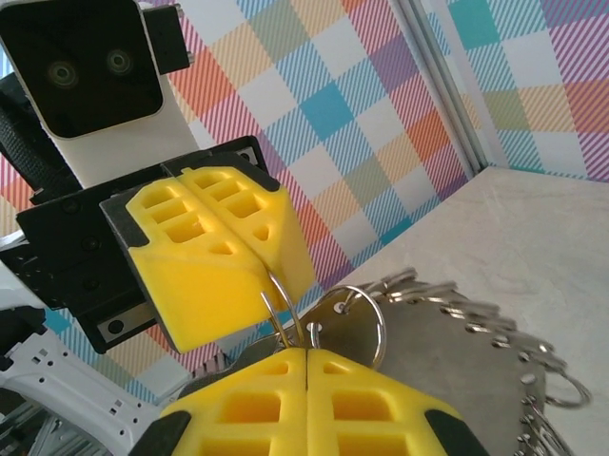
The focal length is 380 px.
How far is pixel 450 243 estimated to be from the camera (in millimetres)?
688

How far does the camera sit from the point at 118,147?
0.457 feet

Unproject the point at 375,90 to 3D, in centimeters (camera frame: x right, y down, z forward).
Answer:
(15.6, -28.7, 77.0)

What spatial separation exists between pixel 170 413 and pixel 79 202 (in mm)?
99

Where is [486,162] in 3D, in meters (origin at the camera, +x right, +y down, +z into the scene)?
(0.432, -0.154, 0.860)

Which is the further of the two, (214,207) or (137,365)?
(137,365)

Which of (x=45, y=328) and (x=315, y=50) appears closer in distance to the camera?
(x=45, y=328)

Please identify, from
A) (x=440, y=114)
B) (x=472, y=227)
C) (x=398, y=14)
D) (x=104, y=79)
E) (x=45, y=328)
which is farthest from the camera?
(x=440, y=114)

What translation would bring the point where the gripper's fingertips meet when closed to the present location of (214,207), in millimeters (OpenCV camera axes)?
(-27, -42, 19)

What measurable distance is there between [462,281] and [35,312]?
1.936 feet

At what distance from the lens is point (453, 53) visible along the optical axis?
2.408 feet

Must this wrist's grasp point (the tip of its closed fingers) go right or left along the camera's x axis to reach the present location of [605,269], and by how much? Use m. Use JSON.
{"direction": "right", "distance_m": 0.391}

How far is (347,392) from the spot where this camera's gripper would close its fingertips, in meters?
0.024

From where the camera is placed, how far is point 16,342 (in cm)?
40.6

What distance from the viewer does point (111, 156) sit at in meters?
0.139

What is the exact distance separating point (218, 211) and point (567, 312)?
1.672ft

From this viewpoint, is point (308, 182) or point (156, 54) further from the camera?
point (308, 182)

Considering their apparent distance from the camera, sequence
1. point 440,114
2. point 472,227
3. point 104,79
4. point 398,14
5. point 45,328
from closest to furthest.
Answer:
point 104,79 < point 45,328 < point 472,227 < point 398,14 < point 440,114

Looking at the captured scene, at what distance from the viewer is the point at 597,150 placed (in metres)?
0.595

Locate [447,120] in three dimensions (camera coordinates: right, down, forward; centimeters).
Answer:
(33.0, -24.4, 83.2)

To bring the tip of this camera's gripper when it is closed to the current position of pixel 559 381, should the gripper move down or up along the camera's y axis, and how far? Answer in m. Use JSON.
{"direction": "down", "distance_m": 0.130}

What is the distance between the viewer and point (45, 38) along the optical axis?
11.2cm

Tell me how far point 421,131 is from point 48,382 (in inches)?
31.04

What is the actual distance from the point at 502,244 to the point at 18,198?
824 millimetres

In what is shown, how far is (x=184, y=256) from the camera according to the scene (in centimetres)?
9.4

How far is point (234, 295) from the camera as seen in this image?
9.3 centimetres

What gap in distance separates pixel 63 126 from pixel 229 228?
75 millimetres
